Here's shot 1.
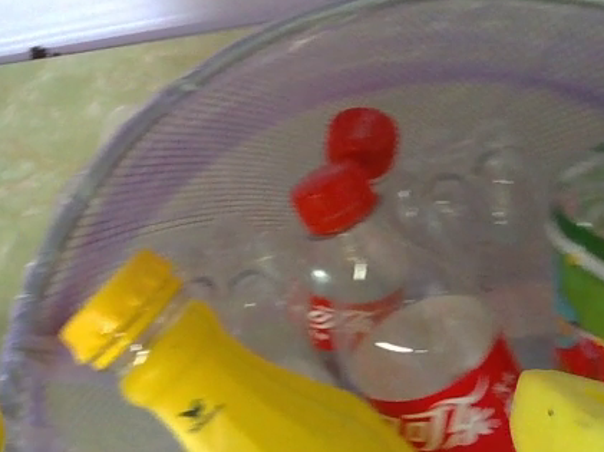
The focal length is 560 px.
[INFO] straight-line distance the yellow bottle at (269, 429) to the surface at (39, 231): 0.44m
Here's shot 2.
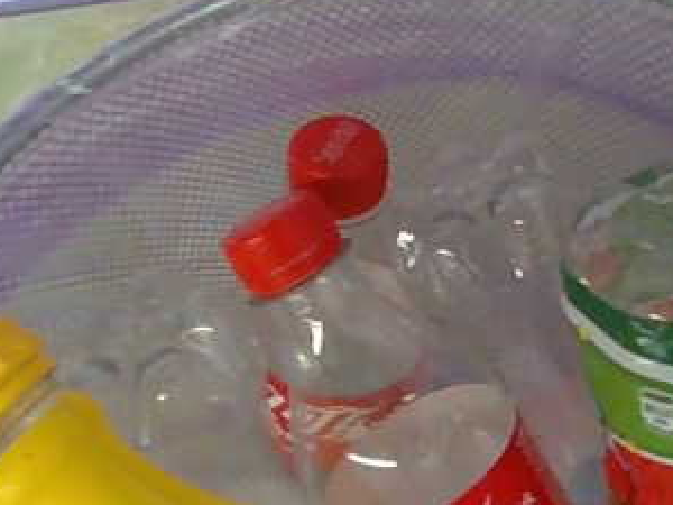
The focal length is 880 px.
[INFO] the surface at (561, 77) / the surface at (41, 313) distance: 0.16m
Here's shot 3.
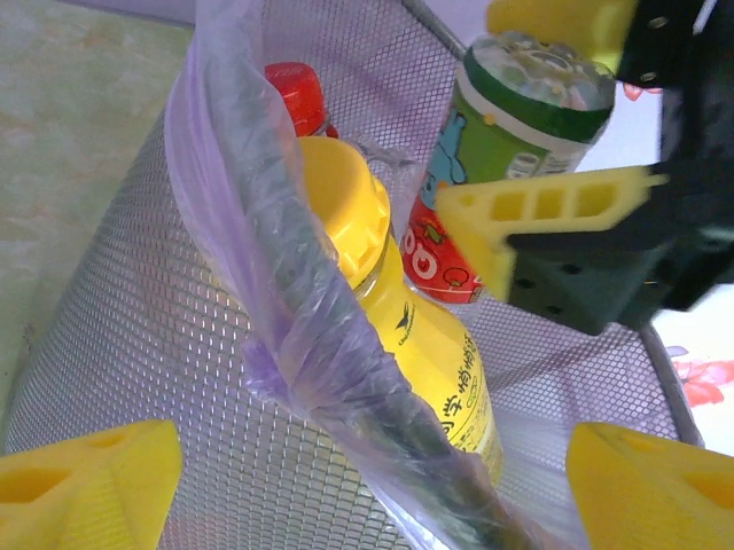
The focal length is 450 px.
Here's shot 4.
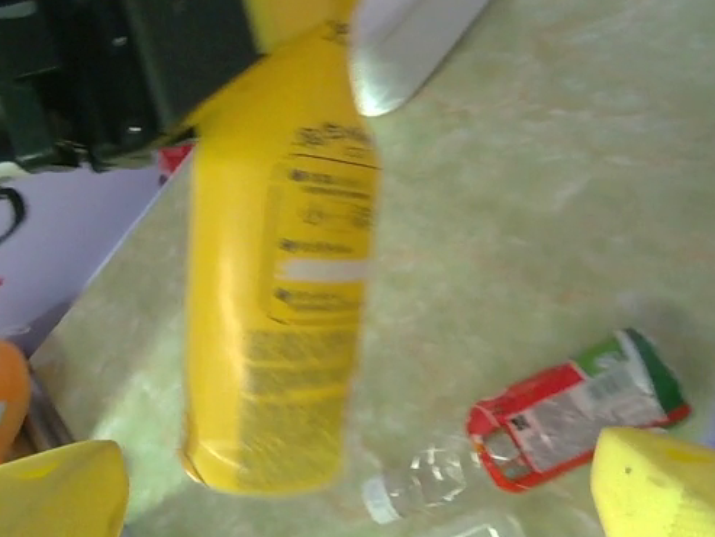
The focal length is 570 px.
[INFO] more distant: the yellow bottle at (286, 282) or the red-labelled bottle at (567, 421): The red-labelled bottle
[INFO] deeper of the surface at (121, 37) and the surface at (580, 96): The surface at (580, 96)
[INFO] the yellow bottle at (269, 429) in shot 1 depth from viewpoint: 0.18m
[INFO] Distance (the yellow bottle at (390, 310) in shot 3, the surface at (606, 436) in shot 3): 0.05m
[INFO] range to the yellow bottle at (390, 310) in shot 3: 0.11m
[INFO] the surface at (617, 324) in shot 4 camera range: 0.40m
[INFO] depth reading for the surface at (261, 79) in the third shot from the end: 0.23m
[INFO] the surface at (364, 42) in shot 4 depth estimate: 0.49m
